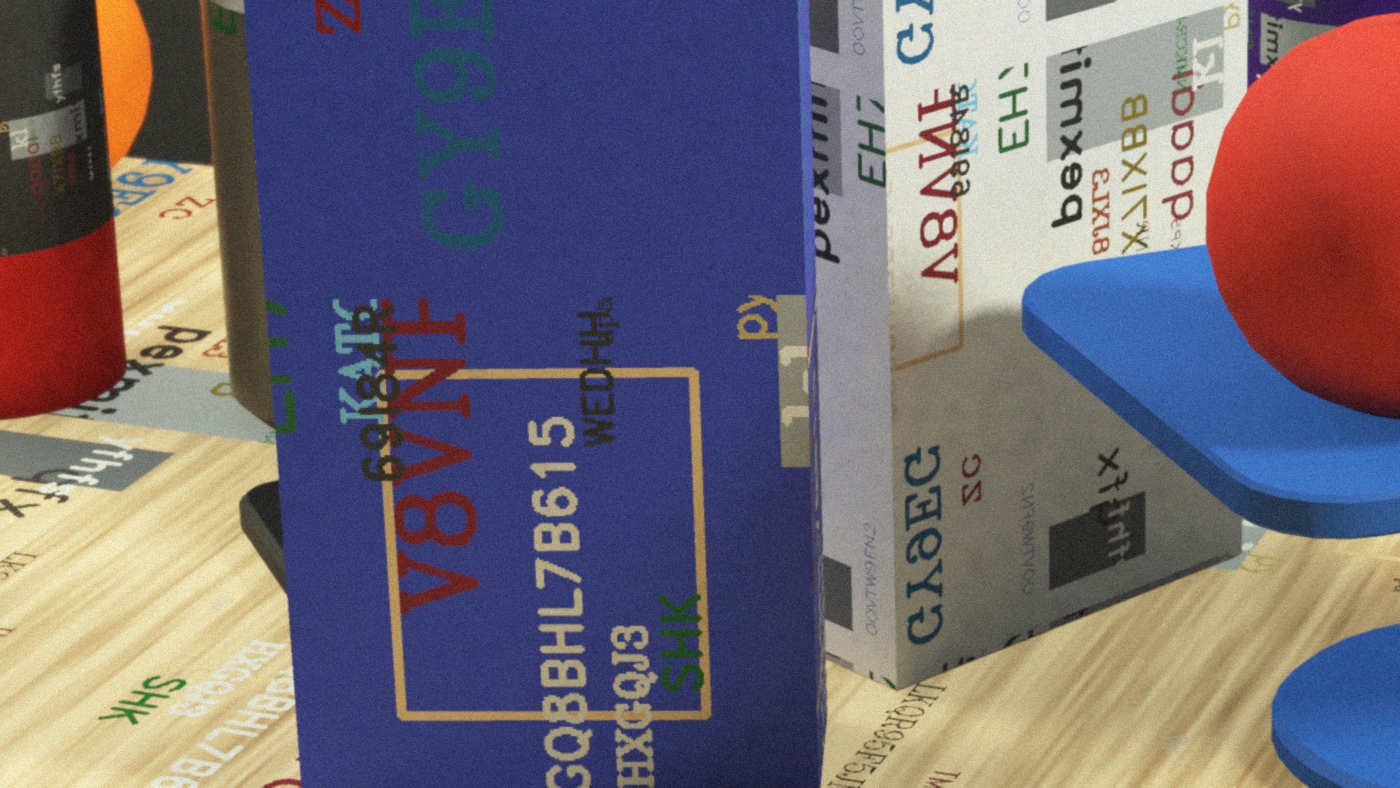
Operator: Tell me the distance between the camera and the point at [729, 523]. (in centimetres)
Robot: Seen from the camera, the point at [729, 523] lies at a depth of 82.0 cm.
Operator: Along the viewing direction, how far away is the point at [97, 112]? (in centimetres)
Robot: From the look of it, the point at [97, 112] is 104.0 cm from the camera.
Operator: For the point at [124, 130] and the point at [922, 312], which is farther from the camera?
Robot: In terms of distance to the camera, between the point at [124, 130] and the point at [922, 312] the larger belongs to the point at [124, 130].
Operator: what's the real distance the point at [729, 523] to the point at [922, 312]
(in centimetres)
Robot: Between the point at [729, 523] and the point at [922, 312], the distance is 6.9 cm.
